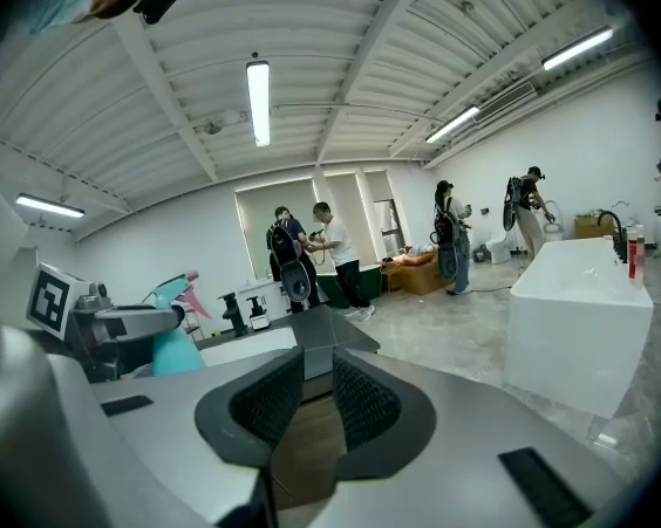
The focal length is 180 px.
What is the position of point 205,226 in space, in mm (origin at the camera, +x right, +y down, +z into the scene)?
(-2265, -685, 2745)

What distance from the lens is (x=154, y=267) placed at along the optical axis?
2365mm

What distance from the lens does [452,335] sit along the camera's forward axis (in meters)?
1.405

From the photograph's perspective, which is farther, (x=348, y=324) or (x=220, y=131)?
(x=220, y=131)

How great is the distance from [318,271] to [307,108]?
9.151 ft

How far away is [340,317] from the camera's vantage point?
66.2cm

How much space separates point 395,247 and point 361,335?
403.8 centimetres

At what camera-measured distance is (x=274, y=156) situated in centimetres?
286.3

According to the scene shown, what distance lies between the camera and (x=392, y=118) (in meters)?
2.491

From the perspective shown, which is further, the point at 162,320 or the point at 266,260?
the point at 266,260

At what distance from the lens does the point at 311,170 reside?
3.404 meters

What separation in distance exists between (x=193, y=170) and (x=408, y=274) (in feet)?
12.933

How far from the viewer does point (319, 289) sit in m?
3.175

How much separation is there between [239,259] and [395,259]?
2.799 metres

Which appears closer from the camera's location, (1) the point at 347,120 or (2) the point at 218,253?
(1) the point at 347,120

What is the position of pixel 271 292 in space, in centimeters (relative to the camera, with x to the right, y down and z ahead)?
(-91.7, 44.2, 264.1)

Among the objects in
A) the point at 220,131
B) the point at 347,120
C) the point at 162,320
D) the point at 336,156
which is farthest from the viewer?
the point at 336,156

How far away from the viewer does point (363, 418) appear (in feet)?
0.247

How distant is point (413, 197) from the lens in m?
4.017

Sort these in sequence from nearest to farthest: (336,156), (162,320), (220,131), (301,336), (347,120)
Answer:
(162,320), (301,336), (220,131), (347,120), (336,156)

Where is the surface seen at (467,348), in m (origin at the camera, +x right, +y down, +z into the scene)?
(1.111, 0.679, 1.175)

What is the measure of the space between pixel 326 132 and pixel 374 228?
214.1cm

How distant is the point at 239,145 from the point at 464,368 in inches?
146.34
